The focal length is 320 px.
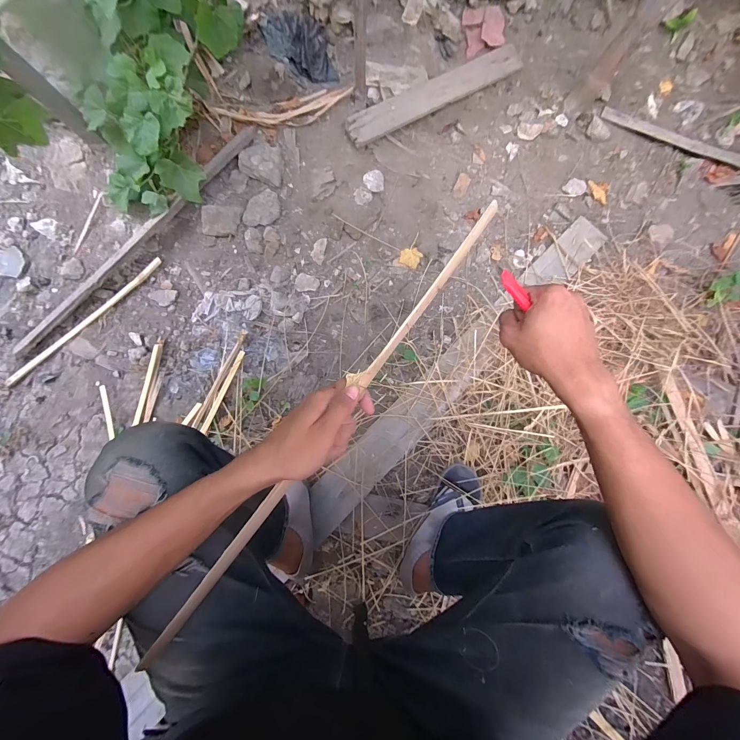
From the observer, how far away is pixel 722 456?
0.751m

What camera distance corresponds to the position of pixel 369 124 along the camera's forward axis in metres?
0.936

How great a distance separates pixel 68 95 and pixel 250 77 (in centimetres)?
52.8

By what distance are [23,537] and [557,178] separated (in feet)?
5.543

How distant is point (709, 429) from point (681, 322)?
0.952 feet

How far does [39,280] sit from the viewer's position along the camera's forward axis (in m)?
0.900

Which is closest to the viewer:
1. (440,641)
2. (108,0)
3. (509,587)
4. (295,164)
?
(509,587)

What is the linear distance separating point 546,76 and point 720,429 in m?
1.101

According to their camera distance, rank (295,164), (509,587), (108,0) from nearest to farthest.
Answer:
(509,587) → (108,0) → (295,164)

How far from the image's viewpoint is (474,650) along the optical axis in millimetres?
365

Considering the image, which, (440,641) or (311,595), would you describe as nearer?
(440,641)

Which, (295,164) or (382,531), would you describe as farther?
(295,164)

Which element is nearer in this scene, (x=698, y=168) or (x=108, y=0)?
(x=108, y=0)

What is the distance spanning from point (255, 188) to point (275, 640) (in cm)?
103.8

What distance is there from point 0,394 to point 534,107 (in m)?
1.686

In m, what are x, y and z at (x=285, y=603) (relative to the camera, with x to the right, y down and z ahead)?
(-0.112, 0.309, 0.425)

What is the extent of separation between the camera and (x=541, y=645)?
32.5 cm

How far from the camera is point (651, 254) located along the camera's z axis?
0.919 meters

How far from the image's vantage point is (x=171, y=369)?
0.860m

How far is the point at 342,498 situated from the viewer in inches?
30.52

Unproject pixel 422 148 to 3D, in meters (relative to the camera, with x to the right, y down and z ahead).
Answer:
(0.159, -0.666, 0.967)

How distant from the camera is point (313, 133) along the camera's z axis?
966mm

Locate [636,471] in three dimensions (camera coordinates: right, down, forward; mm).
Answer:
(229, 87, 276)
